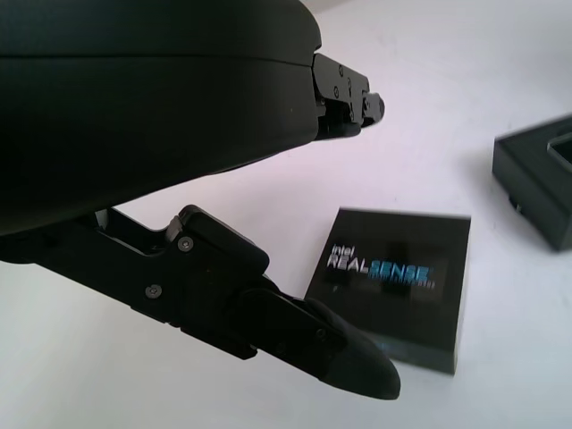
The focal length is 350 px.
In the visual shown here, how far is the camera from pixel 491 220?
0.244 meters

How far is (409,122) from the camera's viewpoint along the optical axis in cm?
33.0

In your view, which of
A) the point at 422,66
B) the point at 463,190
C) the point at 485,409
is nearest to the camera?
the point at 485,409

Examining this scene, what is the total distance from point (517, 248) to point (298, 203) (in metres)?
0.167

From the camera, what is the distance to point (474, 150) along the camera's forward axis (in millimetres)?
285

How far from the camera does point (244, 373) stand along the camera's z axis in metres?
0.235

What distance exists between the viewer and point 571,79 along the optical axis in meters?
0.286

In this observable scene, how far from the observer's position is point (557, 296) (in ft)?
0.659

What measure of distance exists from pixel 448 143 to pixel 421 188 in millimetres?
54

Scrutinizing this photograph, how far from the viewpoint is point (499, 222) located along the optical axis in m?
0.241

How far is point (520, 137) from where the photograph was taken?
0.232 meters

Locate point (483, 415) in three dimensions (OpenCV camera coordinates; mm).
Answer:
(102, 105, 178)

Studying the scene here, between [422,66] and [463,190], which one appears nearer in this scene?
[463,190]

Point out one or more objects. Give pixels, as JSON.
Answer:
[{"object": "lid", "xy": [392, 286]}]

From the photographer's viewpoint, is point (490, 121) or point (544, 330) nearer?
point (544, 330)

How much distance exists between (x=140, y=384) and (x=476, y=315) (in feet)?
0.776

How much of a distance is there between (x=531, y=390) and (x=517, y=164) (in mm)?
132

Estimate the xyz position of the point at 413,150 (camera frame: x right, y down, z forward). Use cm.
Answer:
(11.3, -5.3, 30.7)
